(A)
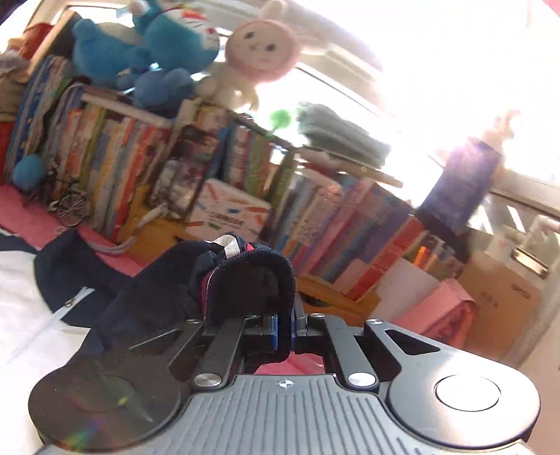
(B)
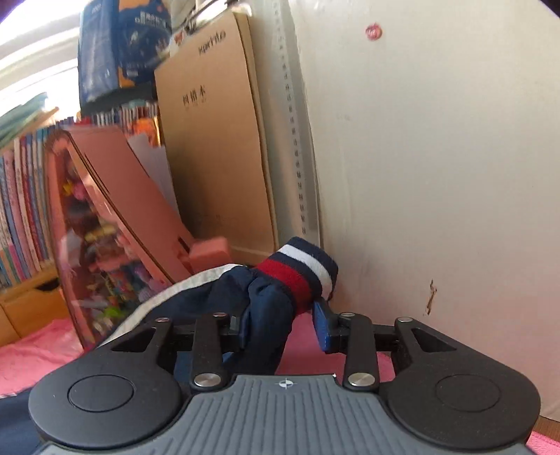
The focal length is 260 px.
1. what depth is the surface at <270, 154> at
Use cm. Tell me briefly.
The camera is 23.3cm from the surface at <270, 154>.
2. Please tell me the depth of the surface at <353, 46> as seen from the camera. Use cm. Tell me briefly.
It's about 14.6cm away.
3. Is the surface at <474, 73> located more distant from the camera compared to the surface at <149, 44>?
No
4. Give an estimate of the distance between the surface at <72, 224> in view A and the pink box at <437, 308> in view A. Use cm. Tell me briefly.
Close to 60.8cm.
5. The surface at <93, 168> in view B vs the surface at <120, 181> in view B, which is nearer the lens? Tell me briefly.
The surface at <93, 168> in view B is closest.
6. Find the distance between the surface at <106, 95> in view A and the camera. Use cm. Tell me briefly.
The camera is 32.5cm from the surface at <106, 95> in view A.
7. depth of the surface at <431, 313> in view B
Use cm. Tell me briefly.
Looks like 16.9cm.
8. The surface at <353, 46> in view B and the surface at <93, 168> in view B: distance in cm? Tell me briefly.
approx 21.1cm
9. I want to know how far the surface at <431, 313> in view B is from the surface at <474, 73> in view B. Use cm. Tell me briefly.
Just about 16.3cm.
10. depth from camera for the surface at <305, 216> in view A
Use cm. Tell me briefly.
It's roughly 43.7cm from the lens.
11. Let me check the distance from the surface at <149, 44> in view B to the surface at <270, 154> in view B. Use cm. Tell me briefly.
Approximately 32.5cm.
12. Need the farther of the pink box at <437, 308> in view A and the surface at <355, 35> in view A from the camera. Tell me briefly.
Probably the surface at <355, 35> in view A.
